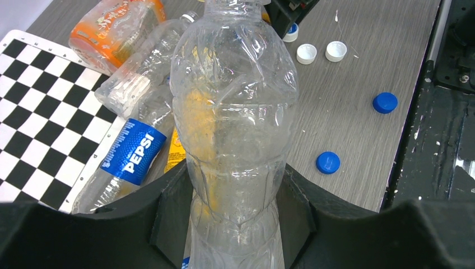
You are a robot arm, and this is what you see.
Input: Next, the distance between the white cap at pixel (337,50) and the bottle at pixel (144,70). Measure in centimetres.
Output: Around 30.1 cm
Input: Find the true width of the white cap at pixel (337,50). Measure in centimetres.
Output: Around 3.5 cm
